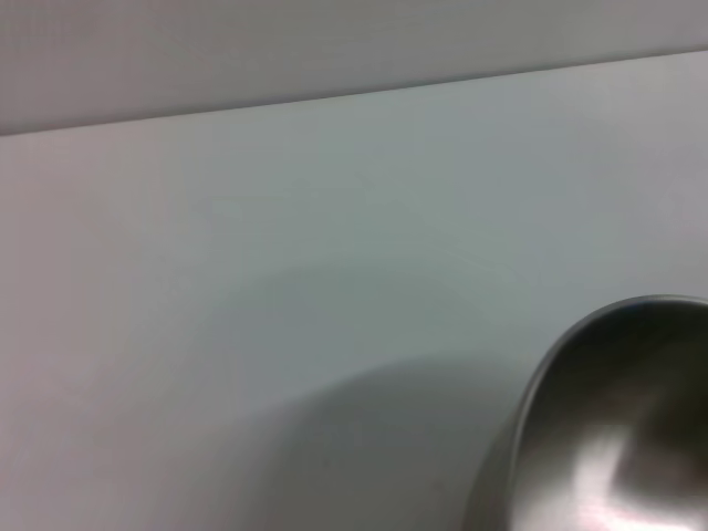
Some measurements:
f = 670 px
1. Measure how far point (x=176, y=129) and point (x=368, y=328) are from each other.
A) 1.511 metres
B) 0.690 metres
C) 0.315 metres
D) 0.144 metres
D)
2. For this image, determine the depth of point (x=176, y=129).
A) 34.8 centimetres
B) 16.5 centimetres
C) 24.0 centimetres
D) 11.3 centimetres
A)
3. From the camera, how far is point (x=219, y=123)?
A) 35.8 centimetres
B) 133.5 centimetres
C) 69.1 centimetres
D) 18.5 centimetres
A)
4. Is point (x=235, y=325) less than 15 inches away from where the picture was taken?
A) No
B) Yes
B)
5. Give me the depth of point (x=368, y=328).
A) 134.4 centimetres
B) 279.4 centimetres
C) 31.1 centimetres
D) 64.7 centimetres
C)
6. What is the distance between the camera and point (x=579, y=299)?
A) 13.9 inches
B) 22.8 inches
A)
